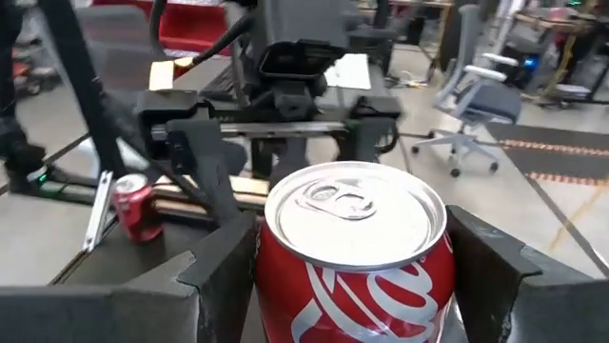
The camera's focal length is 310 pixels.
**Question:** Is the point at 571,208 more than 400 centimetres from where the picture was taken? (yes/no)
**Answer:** no

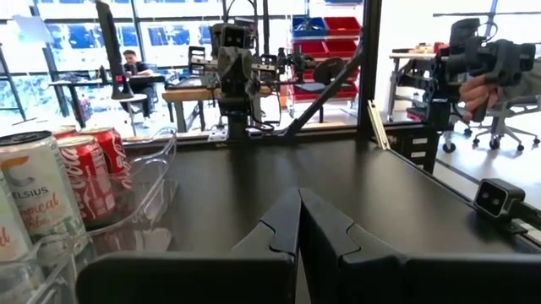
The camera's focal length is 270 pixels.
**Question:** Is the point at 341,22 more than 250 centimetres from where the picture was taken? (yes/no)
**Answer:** yes

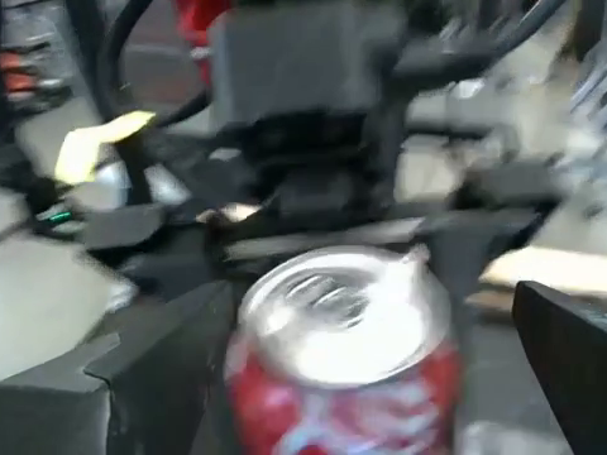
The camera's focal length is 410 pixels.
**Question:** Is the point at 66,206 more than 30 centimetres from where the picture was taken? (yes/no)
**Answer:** yes

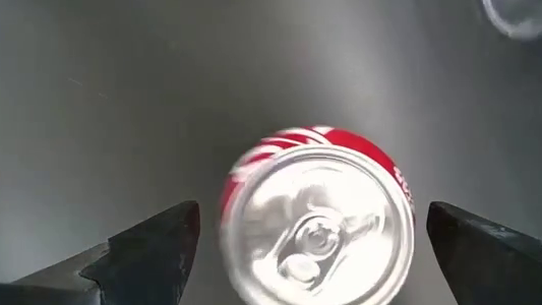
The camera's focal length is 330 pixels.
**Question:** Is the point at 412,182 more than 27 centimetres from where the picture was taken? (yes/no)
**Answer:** no

